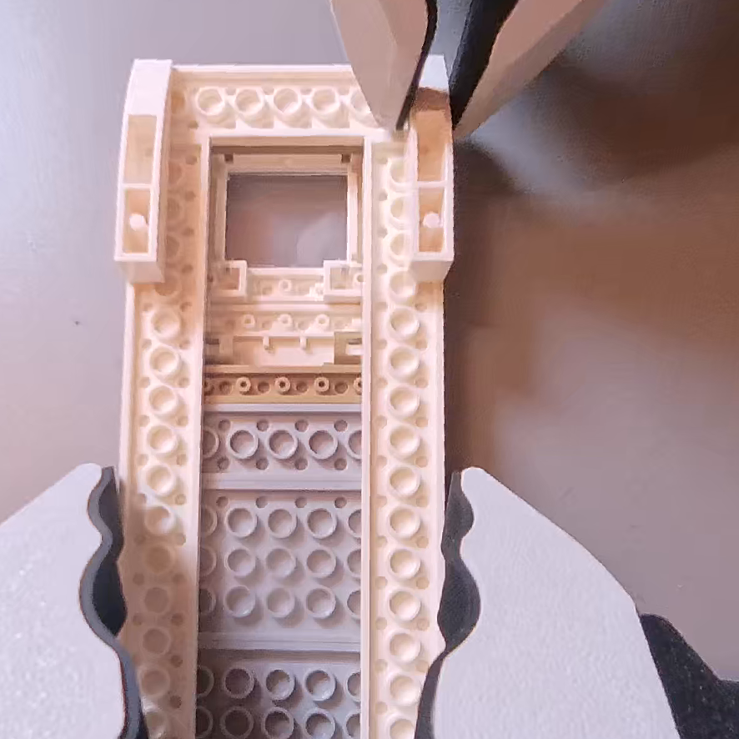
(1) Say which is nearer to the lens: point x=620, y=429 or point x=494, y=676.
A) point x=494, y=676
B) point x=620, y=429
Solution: A
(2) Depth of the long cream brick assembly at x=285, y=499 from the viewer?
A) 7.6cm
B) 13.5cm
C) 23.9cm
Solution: B
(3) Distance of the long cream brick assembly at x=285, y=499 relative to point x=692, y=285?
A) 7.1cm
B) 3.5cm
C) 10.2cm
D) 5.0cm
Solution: C
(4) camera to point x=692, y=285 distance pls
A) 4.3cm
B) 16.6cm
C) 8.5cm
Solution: B
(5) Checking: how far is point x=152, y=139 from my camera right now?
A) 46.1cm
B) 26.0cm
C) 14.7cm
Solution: C
